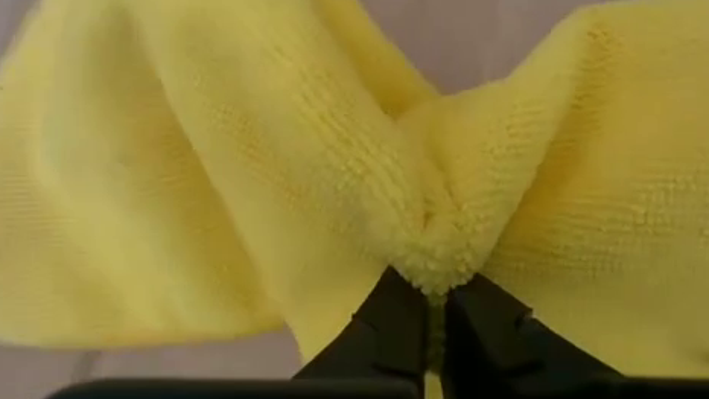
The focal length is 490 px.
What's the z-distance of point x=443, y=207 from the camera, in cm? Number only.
9.5
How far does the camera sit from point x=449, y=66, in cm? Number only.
15.0
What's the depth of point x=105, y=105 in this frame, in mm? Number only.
127
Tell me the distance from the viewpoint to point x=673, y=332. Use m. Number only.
0.113
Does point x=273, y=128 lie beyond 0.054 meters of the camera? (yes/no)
yes
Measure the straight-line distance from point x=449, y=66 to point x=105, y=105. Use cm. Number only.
9.6
